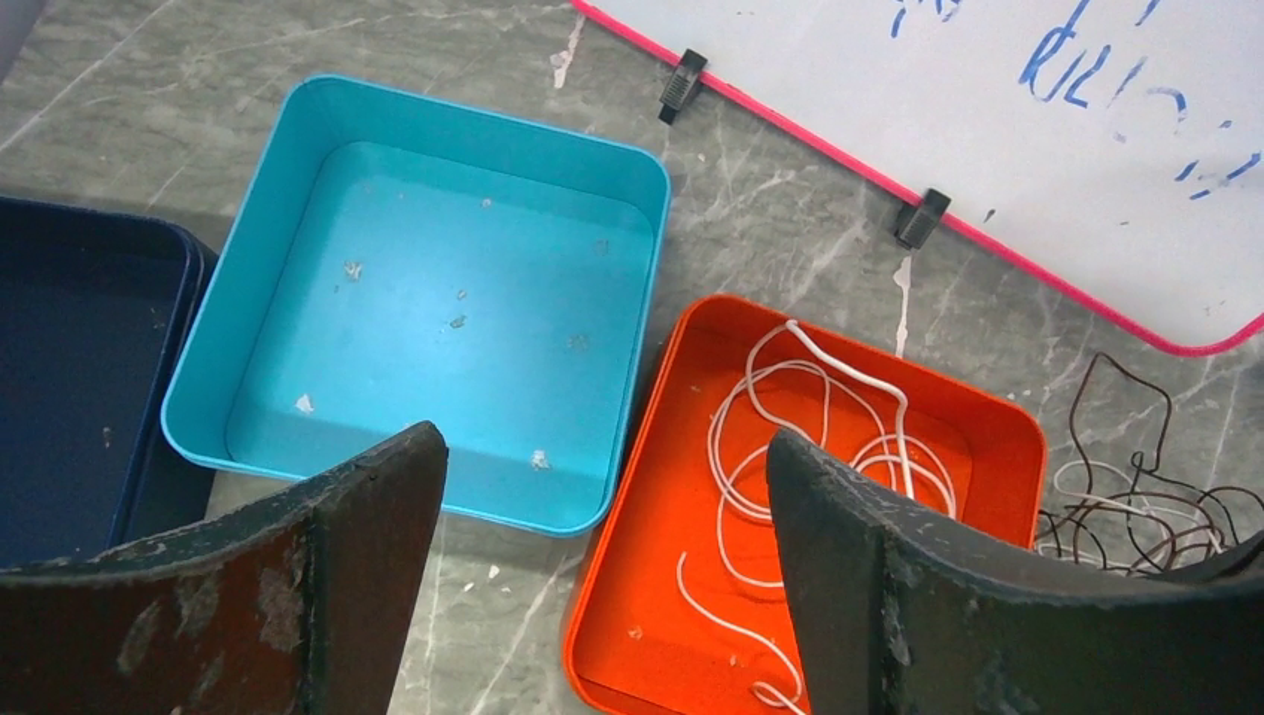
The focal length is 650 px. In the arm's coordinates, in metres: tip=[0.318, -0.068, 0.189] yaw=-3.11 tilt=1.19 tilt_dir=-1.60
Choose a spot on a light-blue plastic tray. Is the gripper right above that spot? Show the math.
Light-blue plastic tray: at (433, 283)
Where the gripper would land: (563, 499)
Offset right in the picture ≈ -0.073 m
Offset up in the picture ≈ 0.108 m
Picture right, in the arm's axes = (cos(yaw), sin(yaw)) = (cos(-3.11), sin(-3.11)) = (-1.000, -0.032)
Picture up, in the arm's axes = (-sin(yaw), cos(yaw)) = (0.032, -1.000)
Move = offset right × picture right + offset up × picture up = -0.073 × (-1.000, -0.032) + 0.108 × (0.032, -1.000) = (0.076, -0.106) m
Goal = tip + move = (0.318, -0.068) + (0.076, -0.106) = (0.394, -0.174) m
Length of the move = √(0.076² + (-0.106)²) = 0.130 m
Lined up (within 0.02 m)? 0.130 ≥ 0.02, so no
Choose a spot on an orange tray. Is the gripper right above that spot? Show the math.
Orange tray: at (652, 662)
Where the gripper would land: (563, 499)
Offset right in the picture ≈ 0.045 m
Offset up in the picture ≈ -0.074 m
Picture right, in the arm's axes = (cos(yaw), sin(yaw)) = (cos(-3.11), sin(-3.11)) = (-1.000, -0.032)
Picture up, in the arm's axes = (-sin(yaw), cos(yaw)) = (0.032, -1.000)
Move = offset right × picture right + offset up × picture up = 0.045 × (-1.000, -0.032) + (-0.074) × (0.032, -1.000) = (-0.047, 0.073) m
Goal = tip + move = (0.318, -0.068) + (-0.047, 0.073) = (0.271, 0.005) m
Length of the move = √((-0.047)² + 0.073²) = 0.087 m
Lined up (within 0.02 m)? 0.087 ≥ 0.02, so no
